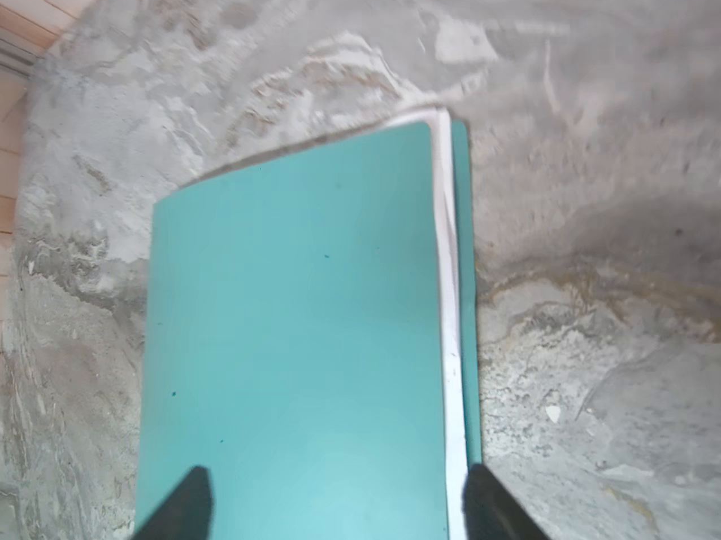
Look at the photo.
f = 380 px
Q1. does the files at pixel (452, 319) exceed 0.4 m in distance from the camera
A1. No

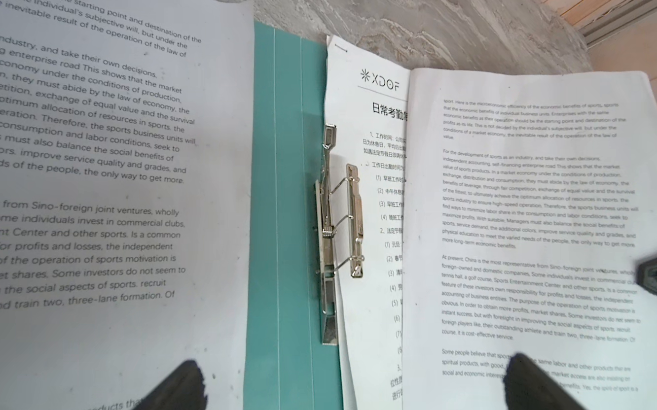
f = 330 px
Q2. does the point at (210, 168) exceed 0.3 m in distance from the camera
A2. No

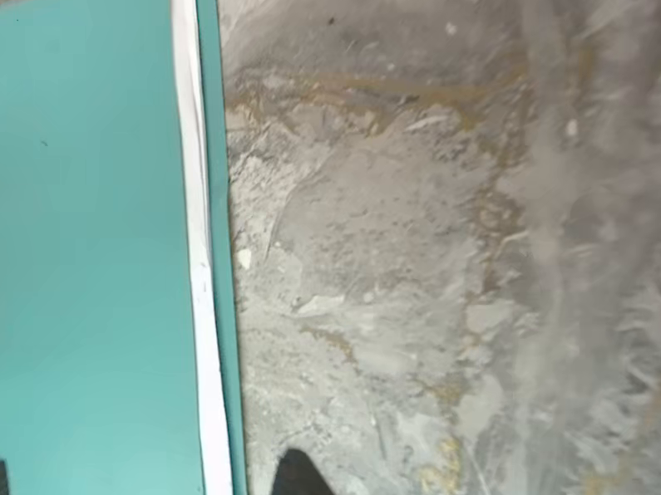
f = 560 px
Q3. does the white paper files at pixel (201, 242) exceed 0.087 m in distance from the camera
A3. Yes

